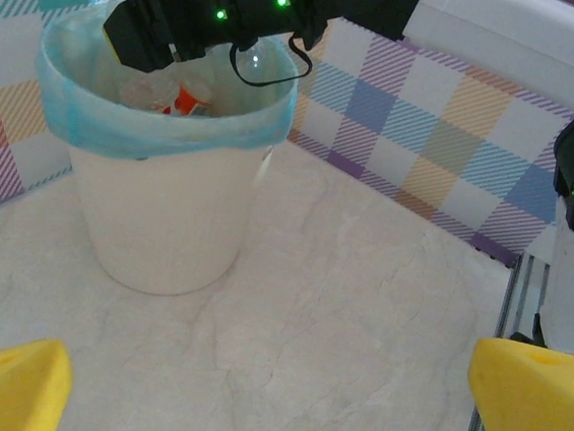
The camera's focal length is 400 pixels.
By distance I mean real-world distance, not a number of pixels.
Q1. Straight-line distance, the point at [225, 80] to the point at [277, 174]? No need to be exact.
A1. 27 centimeters

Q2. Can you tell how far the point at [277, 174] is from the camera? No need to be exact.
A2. 79 centimeters

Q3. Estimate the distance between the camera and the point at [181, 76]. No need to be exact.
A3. 54 centimeters

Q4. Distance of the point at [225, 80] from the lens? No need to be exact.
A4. 54 centimeters

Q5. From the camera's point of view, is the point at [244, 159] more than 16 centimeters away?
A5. yes

